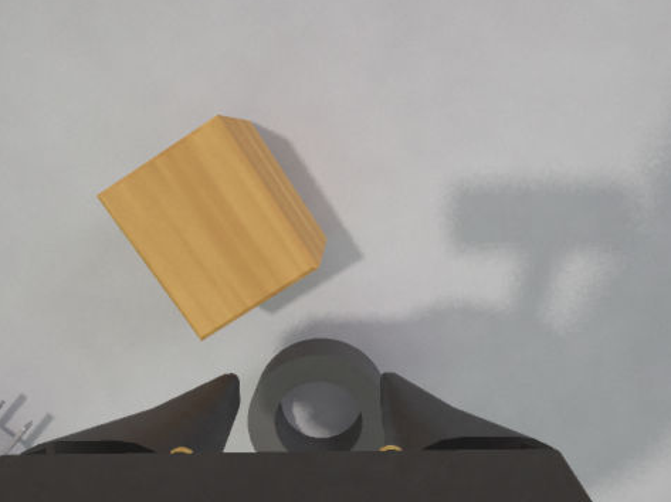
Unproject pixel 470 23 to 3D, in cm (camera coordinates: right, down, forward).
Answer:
(4.7, -7.9, 20.7)

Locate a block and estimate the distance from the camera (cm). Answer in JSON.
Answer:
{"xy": [217, 223], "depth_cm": 16.8}

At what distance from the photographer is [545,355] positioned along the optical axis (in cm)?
22.9

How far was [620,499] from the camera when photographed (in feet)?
0.784

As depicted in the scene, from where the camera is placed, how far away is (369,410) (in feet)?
0.704

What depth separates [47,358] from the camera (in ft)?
0.772

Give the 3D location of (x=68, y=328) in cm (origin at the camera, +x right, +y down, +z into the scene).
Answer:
(-10.2, 3.0, 23.3)

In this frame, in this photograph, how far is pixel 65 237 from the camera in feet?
0.742

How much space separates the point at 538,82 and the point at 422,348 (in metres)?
0.107

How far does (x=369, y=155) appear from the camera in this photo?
21.7 centimetres

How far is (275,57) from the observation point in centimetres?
21.2

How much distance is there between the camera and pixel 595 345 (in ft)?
0.745
